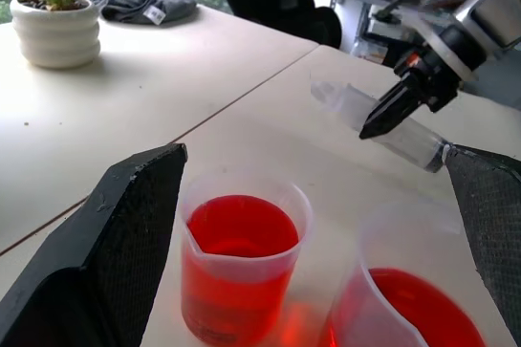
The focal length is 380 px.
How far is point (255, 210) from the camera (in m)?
0.242
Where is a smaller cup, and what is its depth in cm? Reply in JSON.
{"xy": [242, 266], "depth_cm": 18.7}
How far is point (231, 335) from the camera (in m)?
0.216
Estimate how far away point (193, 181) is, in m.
0.231
